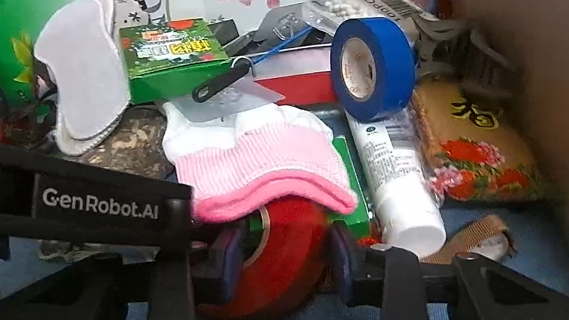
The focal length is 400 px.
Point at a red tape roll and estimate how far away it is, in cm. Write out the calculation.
Location: (281, 274)
Edge pixels: (246, 318), (314, 203)
Apparent size = √((314 - 246)² + (318 - 203)²) = 134 px
Physical size ≈ 4.6 cm
Distance from the camera = focal length × physical size / apparent size = 400 × 4.6 / 134 = 13.7 cm
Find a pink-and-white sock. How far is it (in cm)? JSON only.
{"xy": [251, 158], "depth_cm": 15.0}
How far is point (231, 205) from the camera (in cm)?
12.9
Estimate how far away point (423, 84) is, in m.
0.23
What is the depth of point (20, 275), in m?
0.19
